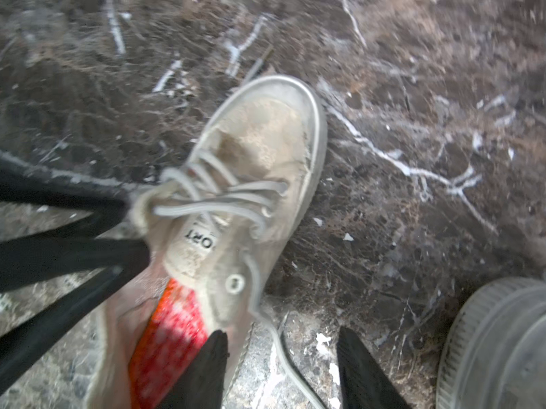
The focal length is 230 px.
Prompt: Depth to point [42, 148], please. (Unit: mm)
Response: 219mm

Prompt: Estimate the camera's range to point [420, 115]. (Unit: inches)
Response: 8.3in

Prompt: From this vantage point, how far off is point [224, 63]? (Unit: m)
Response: 0.228m

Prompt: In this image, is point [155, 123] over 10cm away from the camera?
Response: Yep

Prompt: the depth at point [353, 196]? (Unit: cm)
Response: 20.0cm

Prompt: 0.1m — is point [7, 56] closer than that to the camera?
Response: Nope

